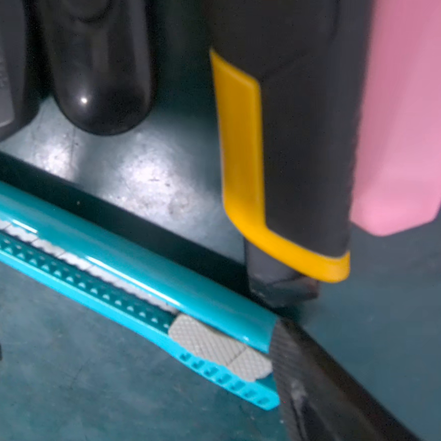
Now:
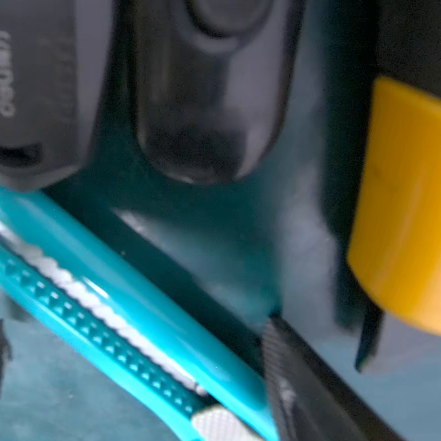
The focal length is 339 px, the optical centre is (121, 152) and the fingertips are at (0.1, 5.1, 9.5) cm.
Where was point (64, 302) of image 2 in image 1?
[39, 255]
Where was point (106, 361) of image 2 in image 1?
[84, 296]
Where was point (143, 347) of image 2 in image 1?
[113, 281]
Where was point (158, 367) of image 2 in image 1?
[132, 295]
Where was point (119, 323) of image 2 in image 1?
[86, 264]
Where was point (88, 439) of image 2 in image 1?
[81, 376]
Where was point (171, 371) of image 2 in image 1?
[145, 298]
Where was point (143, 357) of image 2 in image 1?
[116, 289]
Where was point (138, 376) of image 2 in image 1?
[113, 304]
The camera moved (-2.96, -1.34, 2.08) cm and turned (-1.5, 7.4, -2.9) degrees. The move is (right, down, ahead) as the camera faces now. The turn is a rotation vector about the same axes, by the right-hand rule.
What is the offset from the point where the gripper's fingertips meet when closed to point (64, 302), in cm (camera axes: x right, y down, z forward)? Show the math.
Match in image 1: (39, 255)
Lens distortion: small
With the camera's turn undone = (39, 255) rotated by (1.5, -7.4, 2.9) degrees = (-13, 244)
Parallax in x = -13 - 64 = -77 px
Pixels from centre = -13 - 121 = -134 px
Depth = (focal length × move right - pixels from centre × move ahead) / parallax = (339 × (-2.96) - (-134) × 2.08) / (-77) = (-1003.44 - (-278.72)) / (-77) = -724.72 / (-77) = 9.4 cm
Right of the camera ≈ -1.6 cm
Down from the camera ≈ 3.9 cm
From the fingertips = (right, down, depth) - fingertips = (-1.6, 3.9, 9.4) - (0.1, 5.1, 9.5) = (-1.7, -1.2, -0.1) cm
If I closed now, would that point be between the fingertips? maybe
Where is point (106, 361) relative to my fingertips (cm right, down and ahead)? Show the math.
Match in image 1: (84, 296)
Lens distortion: small
With the camera's turn undone = (84, 296) rotated by (1.5, -7.4, 2.9) degrees = (32, 286)
Parallax in y = 286 - 361 = -75 px
Pixels from centre = 286 - 152 = 134 px
Depth = (focal length × move down - pixels from centre × move ahead) / parallax = (339 × (-1.34) - 134 × 2.08) / (-75) = (-454.26 - 278.72) / (-75) = -732.98 / (-75) = 9.8 cm
Right of the camera ≈ -0.4 cm
Down from the camera ≈ 5.6 cm
From the fingertips = (right, down, depth) - fingertips = (-0.4, 5.6, 9.8) - (0.1, 5.1, 9.5) = (-0.5, 0.5, 0.3) cm
If I closed now, would that point be between the fingertips? yes
